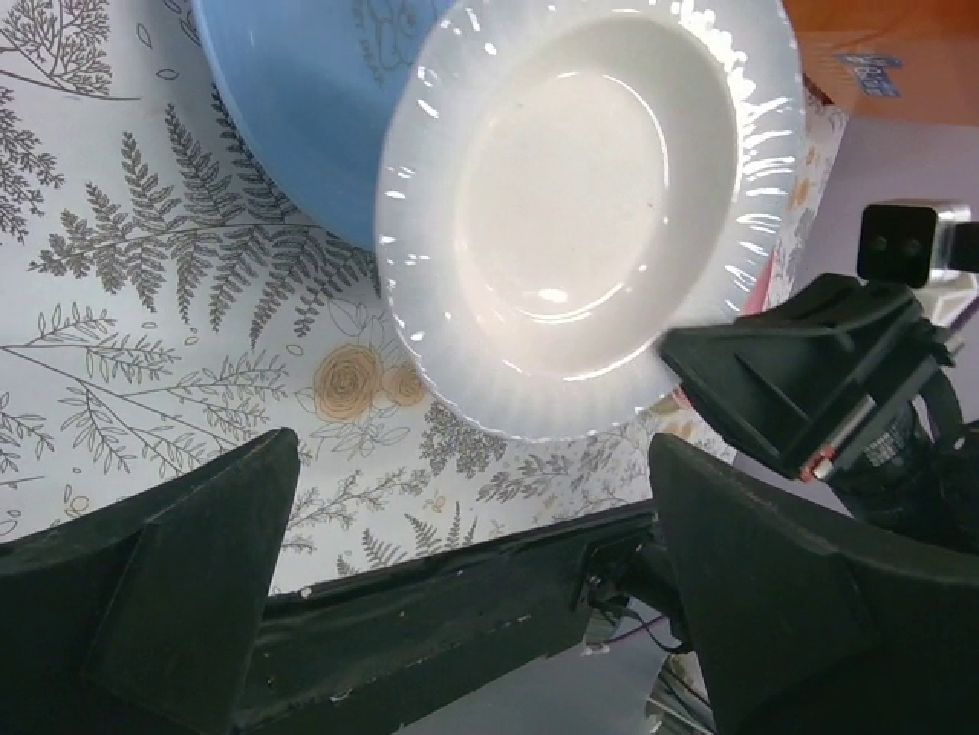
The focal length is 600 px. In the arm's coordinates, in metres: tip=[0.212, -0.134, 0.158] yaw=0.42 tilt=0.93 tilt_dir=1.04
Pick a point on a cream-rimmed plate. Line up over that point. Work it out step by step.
Cream-rimmed plate: pixel (589, 156)
Spot straight below the gripper: (211, 323)
Error right in the picture ≈ 0.095 m
Error up in the picture ≈ 0.064 m
Picture right, in the arm's axes = (cos(yaw), sin(yaw)) = (cos(0.42), sin(0.42)) = (0.913, 0.408)
Picture up, in the arm's axes = (-sin(yaw), cos(yaw)) = (-0.408, 0.913)
Move = error right × picture right + error up × picture up = 0.095 × (0.913, 0.408) + 0.064 × (-0.408, 0.913) = (0.061, 0.097) m
New position = tip + move = (0.212, -0.134) + (0.061, 0.097) = (0.273, -0.037) m
Distance to move = √(0.061² + 0.097²) = 0.115 m
Already lined up (within 0.02 m)? 0.115 ≥ 0.02, so no
